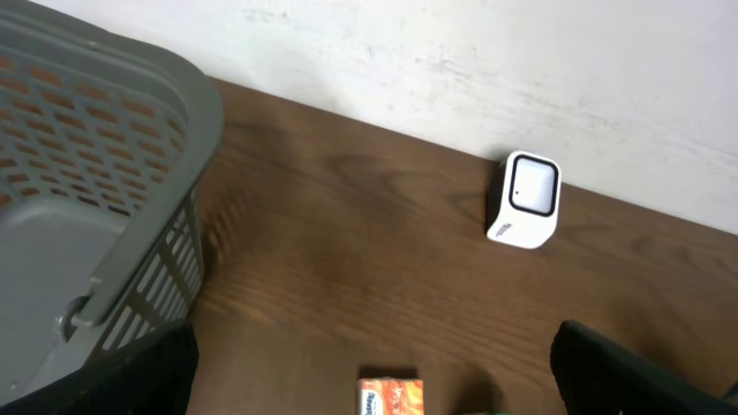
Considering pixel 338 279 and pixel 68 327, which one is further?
pixel 338 279

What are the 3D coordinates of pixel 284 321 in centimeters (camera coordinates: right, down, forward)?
(-10.5, 13.6, 45.0)

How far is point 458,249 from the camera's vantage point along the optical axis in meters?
0.55

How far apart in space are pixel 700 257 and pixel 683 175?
6.36 inches

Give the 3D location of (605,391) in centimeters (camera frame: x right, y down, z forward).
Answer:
(4.9, 3.8, 7.7)

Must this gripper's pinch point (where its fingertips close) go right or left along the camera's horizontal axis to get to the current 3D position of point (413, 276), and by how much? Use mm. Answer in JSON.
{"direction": "right", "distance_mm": 58}

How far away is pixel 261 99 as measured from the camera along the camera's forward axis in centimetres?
61.0

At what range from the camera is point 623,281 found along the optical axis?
0.59m

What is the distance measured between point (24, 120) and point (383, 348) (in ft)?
1.40

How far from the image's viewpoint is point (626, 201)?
2.219 feet

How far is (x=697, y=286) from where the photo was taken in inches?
24.13

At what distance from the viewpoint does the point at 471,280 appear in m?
0.53

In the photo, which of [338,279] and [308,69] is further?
[308,69]

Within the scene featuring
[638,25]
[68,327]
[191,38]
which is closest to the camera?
[68,327]

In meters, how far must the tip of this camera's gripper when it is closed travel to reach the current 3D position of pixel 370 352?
0.39

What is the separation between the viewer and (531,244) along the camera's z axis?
0.56m

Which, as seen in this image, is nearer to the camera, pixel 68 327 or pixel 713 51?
pixel 68 327

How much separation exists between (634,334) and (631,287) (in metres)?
0.08

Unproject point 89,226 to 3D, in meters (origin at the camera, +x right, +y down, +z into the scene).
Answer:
(-0.340, 0.022, 0.445)

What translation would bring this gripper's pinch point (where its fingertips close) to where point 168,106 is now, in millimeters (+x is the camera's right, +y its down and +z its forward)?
(-144, -106, 171)

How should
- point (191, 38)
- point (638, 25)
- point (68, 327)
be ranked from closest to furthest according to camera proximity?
point (68, 327) → point (638, 25) → point (191, 38)

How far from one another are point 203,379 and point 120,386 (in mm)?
390

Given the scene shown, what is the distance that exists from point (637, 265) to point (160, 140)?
0.69 metres

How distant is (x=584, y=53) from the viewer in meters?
0.47

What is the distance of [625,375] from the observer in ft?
0.23

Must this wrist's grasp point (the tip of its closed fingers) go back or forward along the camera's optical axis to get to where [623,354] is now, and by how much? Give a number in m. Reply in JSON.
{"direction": "back", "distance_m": 0.021}

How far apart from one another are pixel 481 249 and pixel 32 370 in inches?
21.35
